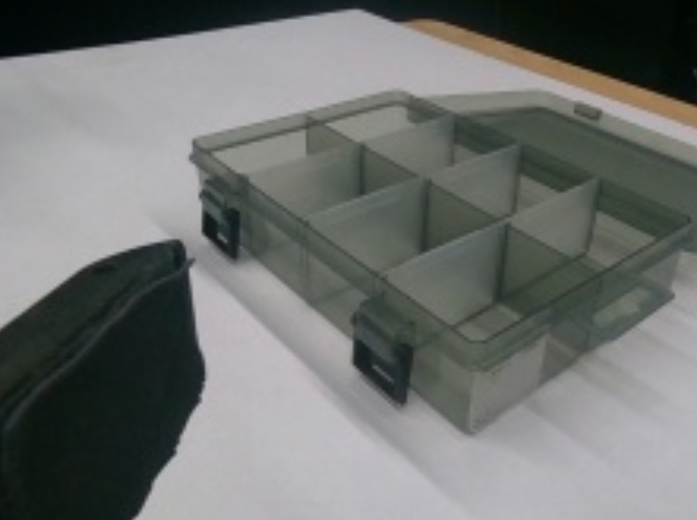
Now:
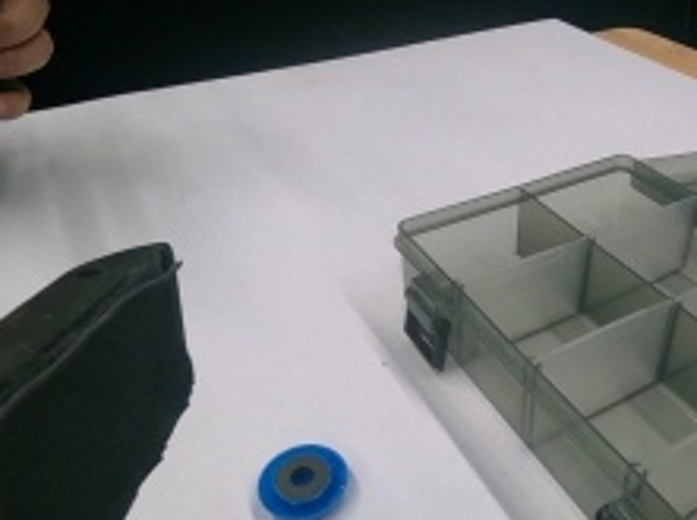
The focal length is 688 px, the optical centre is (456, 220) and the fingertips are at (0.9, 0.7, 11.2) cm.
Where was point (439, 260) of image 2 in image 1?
[231, 164]
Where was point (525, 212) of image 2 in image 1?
[312, 135]
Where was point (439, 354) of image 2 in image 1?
[233, 246]
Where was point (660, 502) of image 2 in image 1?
[396, 293]
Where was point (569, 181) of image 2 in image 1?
[351, 111]
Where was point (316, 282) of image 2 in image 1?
[120, 207]
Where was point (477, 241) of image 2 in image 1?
[270, 158]
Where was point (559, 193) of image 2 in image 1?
[344, 121]
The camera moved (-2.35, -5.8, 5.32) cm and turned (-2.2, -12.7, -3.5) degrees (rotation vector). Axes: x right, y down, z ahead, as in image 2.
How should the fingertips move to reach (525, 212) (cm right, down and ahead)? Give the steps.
Match in image 1: (312, 135)
Lens distortion: small
Without the rotation = (312, 135) rotated by (2.2, 12.7, 3.5) degrees = (472, 106)
Shift in y = 106 − 212 = -106 px
Pixels from centre = 106 − 220 = -114 px
Depth = (focal length × move down − pixels from centre × move ahead) ÷ shift = (688 × (-5.8) − (-114) × 5.32) ÷ (-106) = (-3990.4 − (-606.48)) ÷ (-106) = -3383.92 ÷ (-106) = 31.9 cm
Right of the camera = (x − centre x) × depth ÷ focal length = (525 − 456) × 31.9 ÷ 688 = 3.2 cm
Down from the camera = (y − centre y) × depth ÷ focal length = (212 − 220) × 31.9 ÷ 688 = -0.4 cm
From the fingertips = (right, down, depth) − fingertips = (3.2, -0.4, 31.9) − (0.9, 0.7, 11.2) = (2.3, -1.1, 20.7) cm
Between the fingers? no
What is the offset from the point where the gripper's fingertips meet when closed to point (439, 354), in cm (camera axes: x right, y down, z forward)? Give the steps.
Match in image 1: (233, 246)
Lens distortion: small
Without the rotation = (233, 246) rotated by (2.2, 12.7, 3.5) degrees = (392, 210)
Shift in y = 210 − 354 = -144 px
Pixels from centre = 210 − 220 = -10 px
Depth = (focal length × move down − pixels from centre × move ahead) ÷ shift = (688 × (-5.8) − (-10) × 5.32) ÷ (-144) = (-3990.4 − (-53.2)) ÷ (-144) = -3937.2 ÷ (-144) = 27.3 cm
Right of the camera = (x − centre x) × depth ÷ focal length = (439 − 456) × 27.3 ÷ 688 = -0.7 cm
Down from the camera = (y − centre y) × depth ÷ focal length = (354 − 220) × 27.3 ÷ 688 = 5.3 cm
From the fingertips = (right, down, depth) − fingertips = (-0.7, 5.3, 27.3) − (0.9, 0.7, 11.2) = (-1.6, 4.6, 16.1) cm
Between the fingers? no
